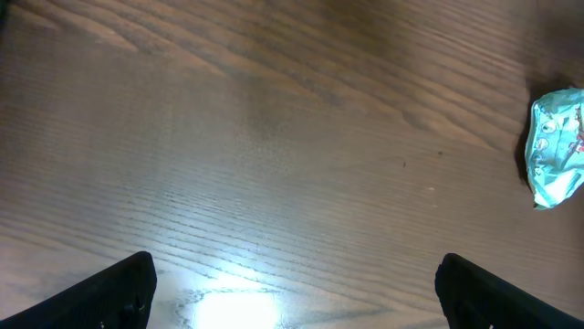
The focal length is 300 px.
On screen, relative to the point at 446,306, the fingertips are higher.
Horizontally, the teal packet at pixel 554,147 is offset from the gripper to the right.
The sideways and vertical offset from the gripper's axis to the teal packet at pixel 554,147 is 247 mm to the right and 35 mm down.
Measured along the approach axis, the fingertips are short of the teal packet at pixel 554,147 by 187 mm.
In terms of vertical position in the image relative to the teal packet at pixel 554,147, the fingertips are further down.
